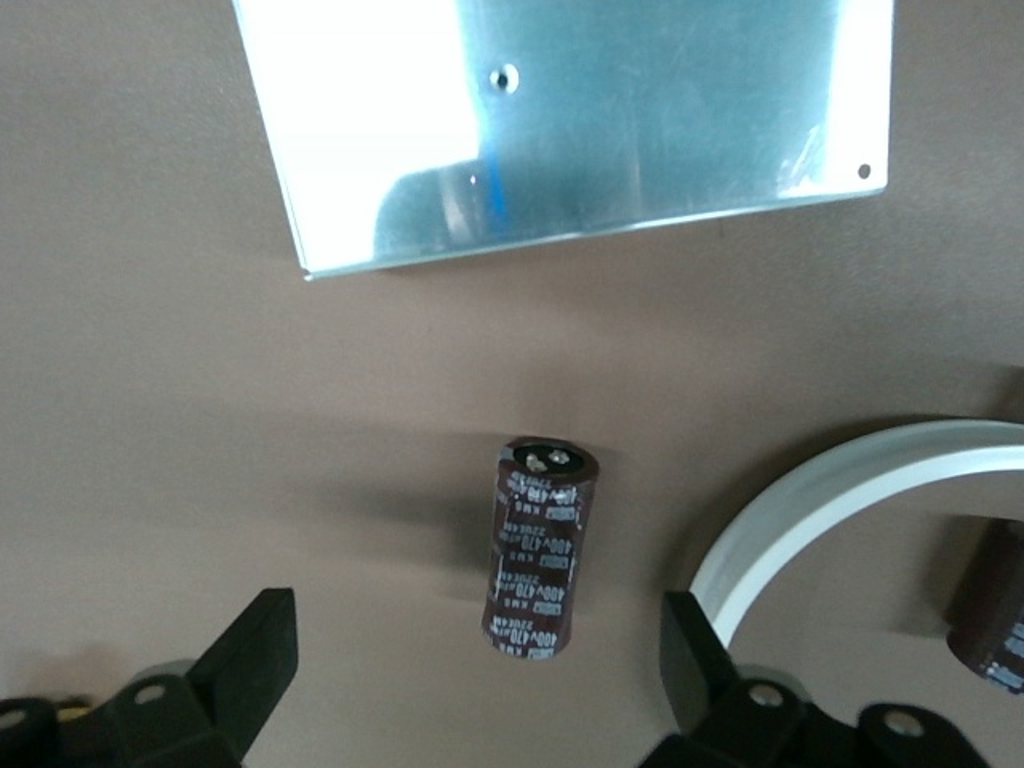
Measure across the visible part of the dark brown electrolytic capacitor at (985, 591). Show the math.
True size ≈ 4.5 cm
Endpoints: (985, 533), (985, 679)
Size in the image = 679 - 533 = 146 px
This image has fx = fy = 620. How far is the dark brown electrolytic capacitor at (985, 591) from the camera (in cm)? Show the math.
Distance from the camera = focal length · true size / size in the image = 620 · 4.5 / 146 = 19.1 cm
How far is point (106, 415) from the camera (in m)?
0.192
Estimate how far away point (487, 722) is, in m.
0.232
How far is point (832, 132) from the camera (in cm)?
13.0
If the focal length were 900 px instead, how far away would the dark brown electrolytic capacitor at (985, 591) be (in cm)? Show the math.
Distance from the camera = focal length · true size / size in the image = 900 · 4.5 / 146 = 27.7 cm
